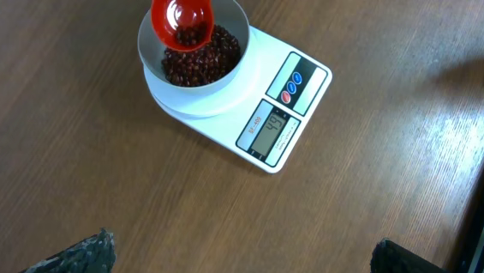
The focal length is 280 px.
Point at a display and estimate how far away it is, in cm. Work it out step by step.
Position in the image: (274, 124)
Edge pixels: (258, 152), (279, 117)
Apparent span = sqrt((279 - 258)^2 + (152 - 117)^2) = 41 px
Actual span ≈ 5.1 cm
Depth = focal length * actual span / apparent span = 280 * 5.1 / 41 = 34.8 cm
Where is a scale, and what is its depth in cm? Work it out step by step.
Position in the image: (253, 116)
Edge pixels: (203, 134), (261, 32)
Apparent span = sqrt((261 - 203)^2 + (134 - 32)^2) = 117 px
Actual span ≈ 15.3 cm
Depth = focal length * actual span / apparent span = 280 * 15.3 / 117 = 36.6 cm
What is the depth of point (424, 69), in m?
0.36
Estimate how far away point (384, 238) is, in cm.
32.4
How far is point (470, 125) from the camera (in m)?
0.34
